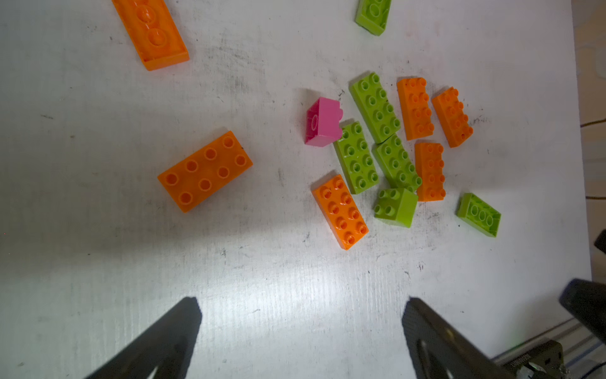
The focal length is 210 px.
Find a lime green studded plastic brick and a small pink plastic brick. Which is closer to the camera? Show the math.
Lime green studded plastic brick: pixel (369, 93), depth ≈ 21.7 cm
Small pink plastic brick: pixel (325, 113), depth ≈ 17.6 cm
Compare the depths: 17.6 < 21.7
Closer to the camera: small pink plastic brick
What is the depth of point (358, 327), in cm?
21.5
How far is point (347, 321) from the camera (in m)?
0.211
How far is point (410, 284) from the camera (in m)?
0.239
